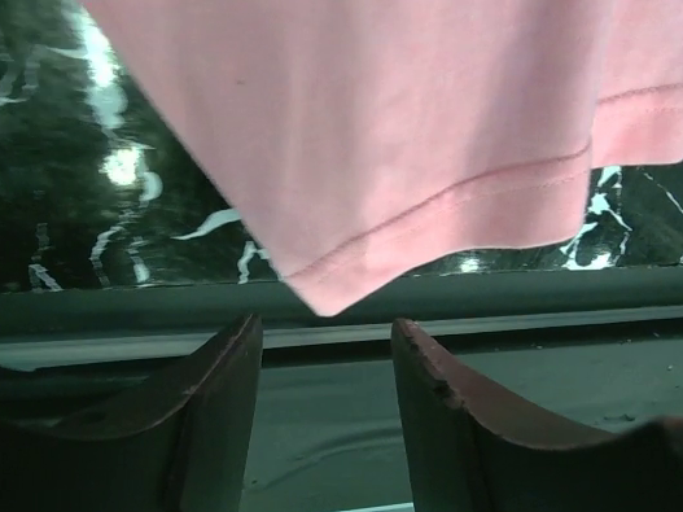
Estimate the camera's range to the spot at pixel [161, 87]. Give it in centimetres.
13.1 cm
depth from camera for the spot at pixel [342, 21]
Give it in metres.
0.131 m
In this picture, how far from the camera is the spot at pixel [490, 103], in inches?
6.0 in
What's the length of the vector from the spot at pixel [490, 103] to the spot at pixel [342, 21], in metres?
0.051 m
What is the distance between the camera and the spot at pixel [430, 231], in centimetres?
17.2 cm
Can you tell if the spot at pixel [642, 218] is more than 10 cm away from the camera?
Yes
